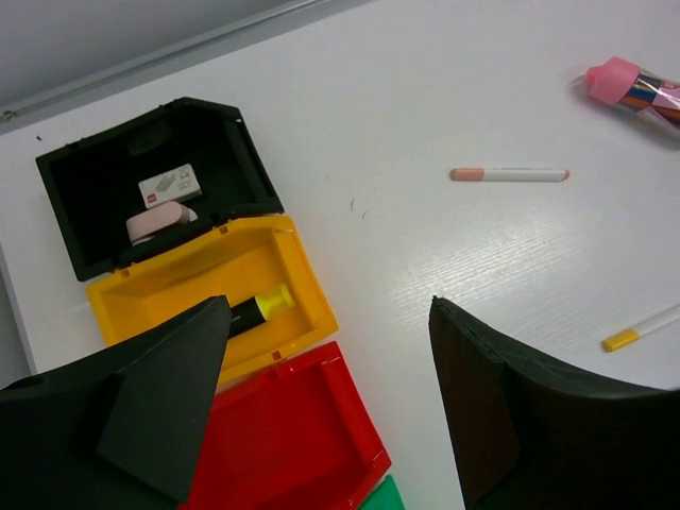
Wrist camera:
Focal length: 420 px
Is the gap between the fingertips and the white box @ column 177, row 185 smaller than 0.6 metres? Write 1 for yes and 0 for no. 1
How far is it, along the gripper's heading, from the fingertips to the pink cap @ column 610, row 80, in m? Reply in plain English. The forward offset of the pink cap @ column 610, row 80 from the gripper's fingertips along the gripper's pointing direction is 0.329 metres.
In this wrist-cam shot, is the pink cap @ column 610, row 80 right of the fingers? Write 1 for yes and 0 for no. 1
